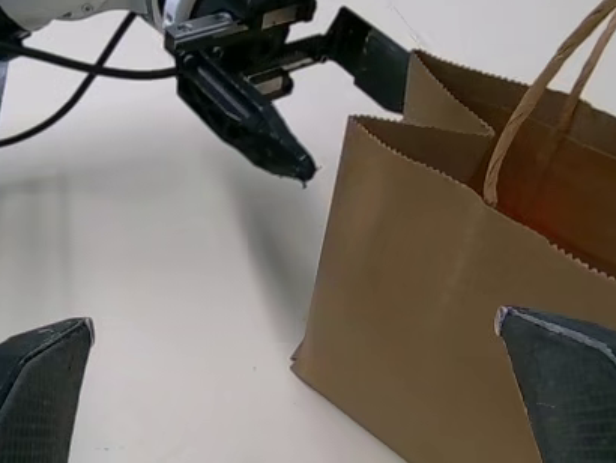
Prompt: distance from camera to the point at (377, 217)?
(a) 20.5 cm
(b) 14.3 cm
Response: (a)

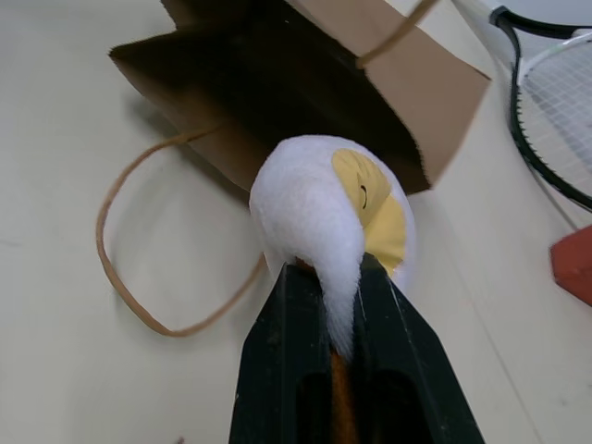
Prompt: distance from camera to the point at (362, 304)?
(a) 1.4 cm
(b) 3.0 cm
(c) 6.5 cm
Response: (c)

